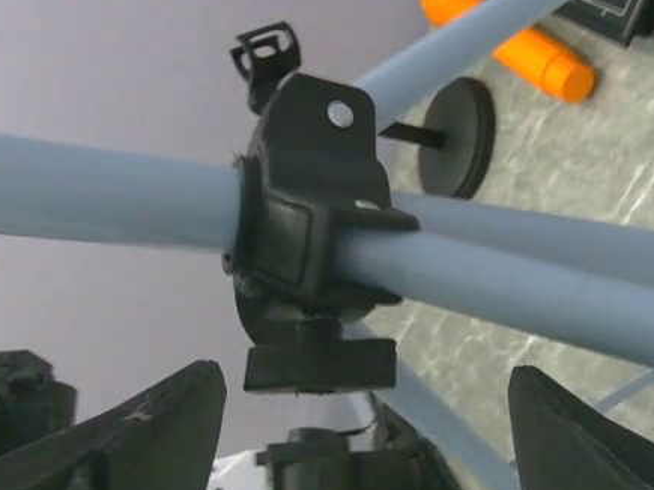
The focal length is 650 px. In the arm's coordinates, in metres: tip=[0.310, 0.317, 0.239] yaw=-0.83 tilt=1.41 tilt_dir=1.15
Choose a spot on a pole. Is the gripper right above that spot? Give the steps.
Pole: at (642, 316)
Where the gripper would land: (364, 373)
Offset right in the image ≈ 0.059 m
Offset up in the image ≈ 0.003 m
Image right, in the arm's axes = (cos(yaw), sin(yaw)) = (cos(-0.83), sin(-0.83)) = (0.675, -0.738)
Image up, in the arm's axes = (-sin(yaw), cos(yaw)) = (0.738, 0.675)
Move = offset right × image right + offset up × image up = 0.059 × (0.675, -0.738) + 0.003 × (0.738, 0.675) = (0.042, -0.042) m
Goal = tip + move = (0.310, 0.317) + (0.042, -0.042) = (0.352, 0.275) m
Length of the move = √(0.042² + (-0.042)²) = 0.059 m
Lined up (within 0.02 m)? 0.059 ≥ 0.02, so no
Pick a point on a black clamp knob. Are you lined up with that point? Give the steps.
Black clamp knob: at (320, 364)
Where the gripper would land: (364, 373)
Offset right in the image ≈ 0.011 m (as if seen from straight overhead; perspective puts the point's pixel left of the landing spot)
Offset up in the image ≈ -0.001 m
Image right, in the arm's axes = (cos(yaw), sin(yaw)) = (cos(-0.83), sin(-0.83)) = (0.675, -0.738)
Image up, in the arm's axes = (-sin(yaw), cos(yaw)) = (0.738, 0.675)
Move = offset right × image right + offset up × image up = 0.011 × (0.675, -0.738) + (-0.001) × (0.738, 0.675) = (0.007, -0.009) m
Goal = tip + move = (0.310, 0.317) + (0.007, -0.009) = (0.317, 0.308) m
Length of the move = √(0.007² + (-0.009)²) = 0.011 m
Lined up (within 0.02 m)? 0.011 < 0.02, so yes
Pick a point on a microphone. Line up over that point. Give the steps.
Microphone: at (549, 65)
Where the gripper would land: (364, 373)
Offset right in the image ≈ -0.166 m (as if seen from straight overhead; perspective puts the point's pixel right of the landing spot)
Offset up in the image ≈ 0.232 m
Image right, in the arm's axes = (cos(yaw), sin(yaw)) = (cos(-0.83), sin(-0.83)) = (0.675, -0.738)
Image up, in the arm's axes = (-sin(yaw), cos(yaw)) = (0.738, 0.675)
Move = offset right × image right + offset up × image up = -0.166 × (0.675, -0.738) + 0.232 × (0.738, 0.675) = (0.059, 0.279) m
Goal = tip + move = (0.310, 0.317) + (0.059, 0.279) = (0.369, 0.596) m
Length of the move = √(0.059² + 0.279²) = 0.285 m
Lined up already (within 0.02 m)? 0.285 ≥ 0.02, so no
